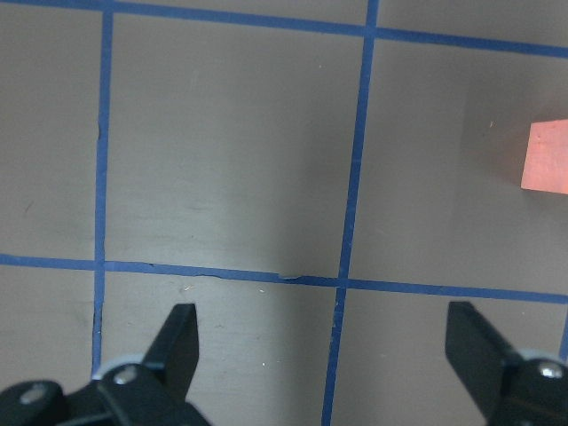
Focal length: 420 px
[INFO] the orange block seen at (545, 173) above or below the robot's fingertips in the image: above
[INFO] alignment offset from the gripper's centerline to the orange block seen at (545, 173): right by 8.4 in; up by 1.1 in
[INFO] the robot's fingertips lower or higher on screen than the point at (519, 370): higher
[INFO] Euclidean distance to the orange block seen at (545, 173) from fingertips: 12.3 in
